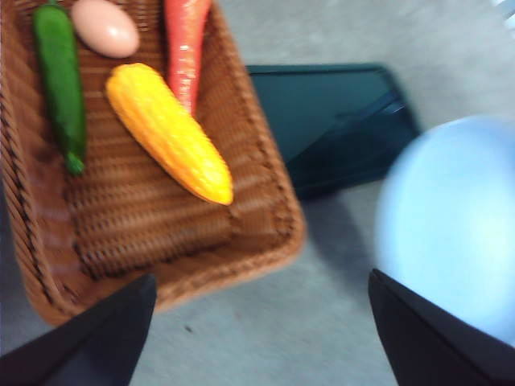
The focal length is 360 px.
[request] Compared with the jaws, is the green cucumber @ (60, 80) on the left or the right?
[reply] left
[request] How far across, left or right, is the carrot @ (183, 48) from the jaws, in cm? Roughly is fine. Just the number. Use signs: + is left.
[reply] 7
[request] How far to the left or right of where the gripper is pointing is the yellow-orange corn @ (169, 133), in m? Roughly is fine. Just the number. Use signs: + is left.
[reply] 0.08
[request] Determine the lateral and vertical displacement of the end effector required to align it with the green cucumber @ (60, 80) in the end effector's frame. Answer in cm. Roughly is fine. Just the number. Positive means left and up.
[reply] (16, 5)
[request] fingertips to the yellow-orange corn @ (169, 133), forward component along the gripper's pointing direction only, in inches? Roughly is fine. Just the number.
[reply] 7
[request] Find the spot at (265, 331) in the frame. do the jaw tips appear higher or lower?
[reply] Higher
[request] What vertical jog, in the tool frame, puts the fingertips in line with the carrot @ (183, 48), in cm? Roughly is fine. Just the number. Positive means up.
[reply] 8
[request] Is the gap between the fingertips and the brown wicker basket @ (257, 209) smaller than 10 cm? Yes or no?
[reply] No
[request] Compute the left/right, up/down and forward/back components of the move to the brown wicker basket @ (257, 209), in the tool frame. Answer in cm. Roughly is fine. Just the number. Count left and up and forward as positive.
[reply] (1, -6, 19)
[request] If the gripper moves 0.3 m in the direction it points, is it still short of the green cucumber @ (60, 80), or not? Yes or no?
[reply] No
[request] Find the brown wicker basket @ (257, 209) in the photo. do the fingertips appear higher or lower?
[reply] Lower
